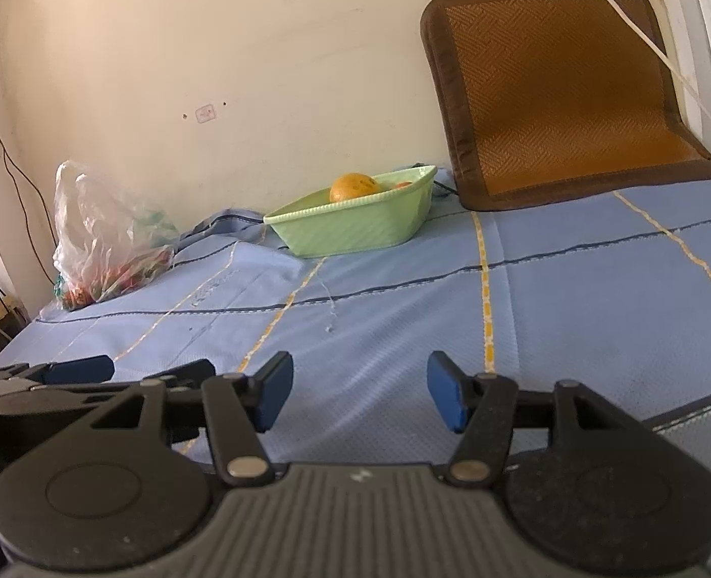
Looking through the camera, the spot at (113, 26) is about 44.9cm away.
The range from the camera to the spot at (437, 292) is 25.6cm.
The spot at (184, 212) lies at roughly 61.1cm from the camera.
The camera is separated from the spot at (252, 142) by 53.2cm.
The distance from the camera to the spot at (230, 332) exceeds that to the spot at (187, 555) by 25.7cm.
Along the camera's viewing axis, the spot at (167, 121) is 53.2cm out.
